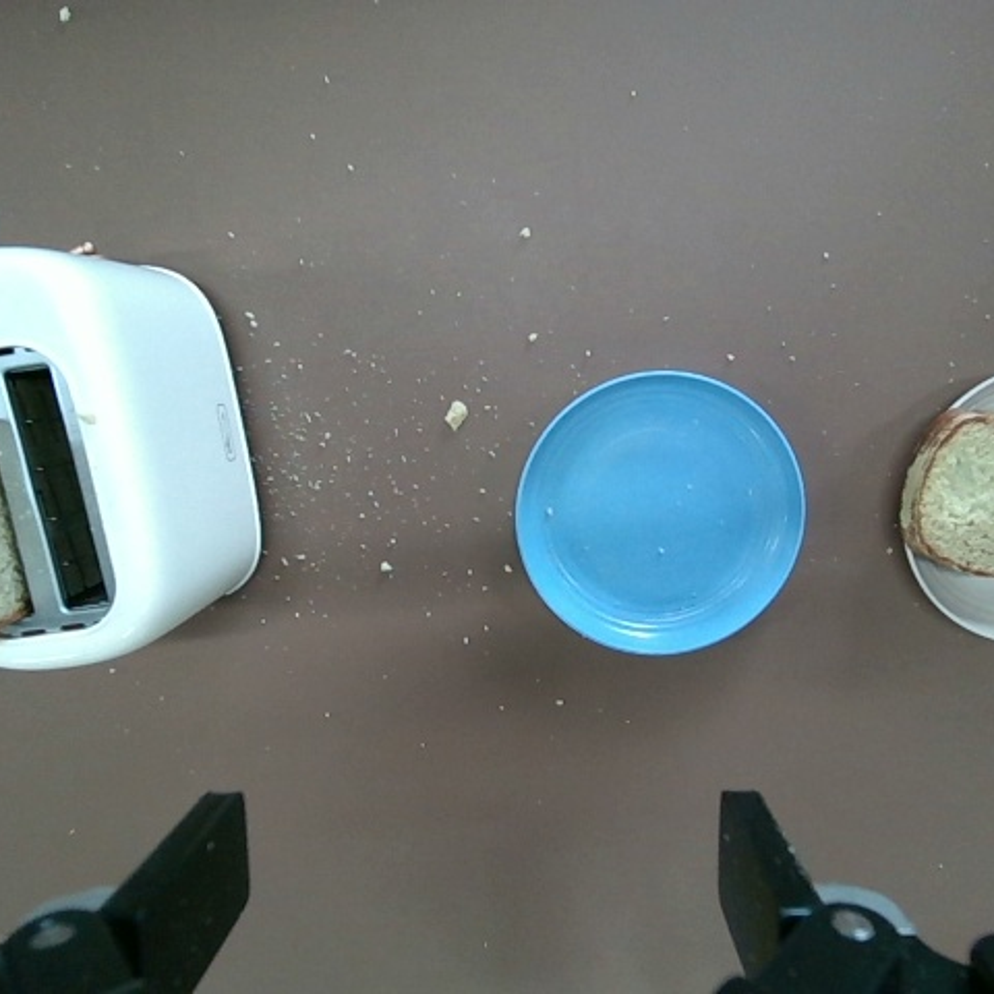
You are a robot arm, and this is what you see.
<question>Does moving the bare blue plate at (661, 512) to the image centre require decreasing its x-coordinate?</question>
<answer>yes</answer>
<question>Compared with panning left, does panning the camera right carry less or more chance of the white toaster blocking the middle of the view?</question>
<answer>less</answer>
